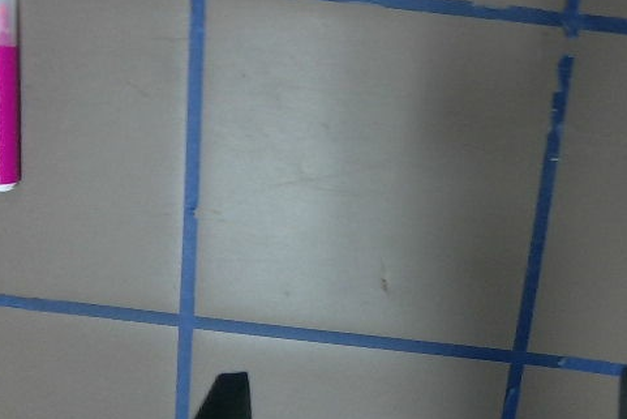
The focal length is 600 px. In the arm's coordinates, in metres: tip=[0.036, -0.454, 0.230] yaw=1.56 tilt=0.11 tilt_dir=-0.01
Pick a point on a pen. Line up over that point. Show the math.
Pen: pixel (3, 88)
Going straight down, the gripper lands at: (402, 174)
Gap right in the image ≈ -0.252 m
Gap up in the image ≈ 0.061 m
Image right, in the arm's axes = (cos(yaw), sin(yaw)) = (cos(1.56), sin(1.56)) = (0.011, 1.000)
Image up, in the arm's axes = (-sin(yaw), cos(yaw)) = (-1.000, 0.011)
Move = gap right × image right + gap up × image up = -0.252 × (0.011, 1.000) + 0.061 × (-1.000, 0.011) = (-0.064, -0.251) m
New position = tip + move = (0.036, -0.454) + (-0.064, -0.251) = (-0.028, -0.705) m
Distance to move = √((-0.064)² + (-0.251)²) = 0.259 m
Lined up already (within 0.02 m)? 0.259 ≥ 0.02, so no
